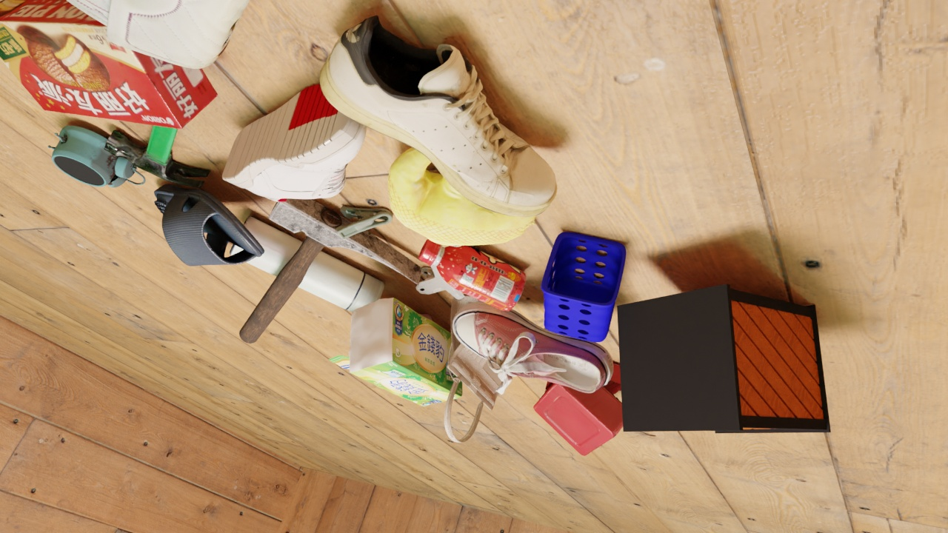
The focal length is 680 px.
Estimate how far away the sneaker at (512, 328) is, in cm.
89.1
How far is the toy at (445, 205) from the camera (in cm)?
75.0
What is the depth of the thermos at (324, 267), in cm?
103.7
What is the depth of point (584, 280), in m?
0.77
